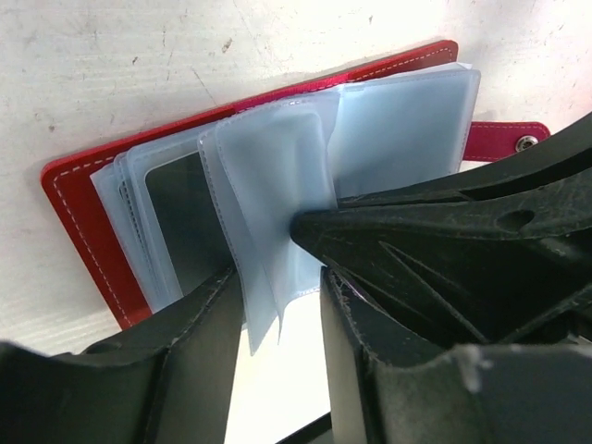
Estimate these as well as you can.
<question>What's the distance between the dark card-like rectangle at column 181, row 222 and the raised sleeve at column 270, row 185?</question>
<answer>The distance is about 33 millimeters.</answer>
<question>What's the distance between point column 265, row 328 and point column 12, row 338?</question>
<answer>The distance is about 94 millimeters.</answer>
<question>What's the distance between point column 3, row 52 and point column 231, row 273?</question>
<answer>The distance is about 82 millimeters.</answer>
